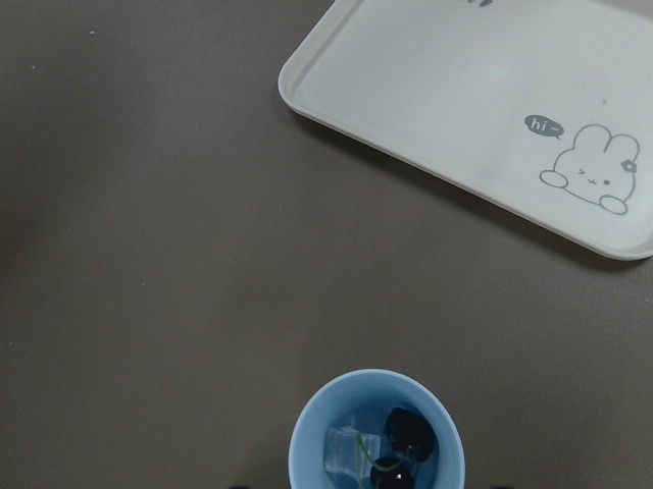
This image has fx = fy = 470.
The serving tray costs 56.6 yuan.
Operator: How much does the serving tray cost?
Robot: 56.6 yuan
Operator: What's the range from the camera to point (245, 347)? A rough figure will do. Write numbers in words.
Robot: three hundred sixteen millimetres
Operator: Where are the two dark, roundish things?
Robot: Inside the light blue cup
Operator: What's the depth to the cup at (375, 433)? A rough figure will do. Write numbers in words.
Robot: two hundred seventy-one millimetres
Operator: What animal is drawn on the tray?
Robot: A winking bunny
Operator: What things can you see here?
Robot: A white tray and a light blue cup holding dark roundish items, a clear block and a thin green piece, all on a dark surface.
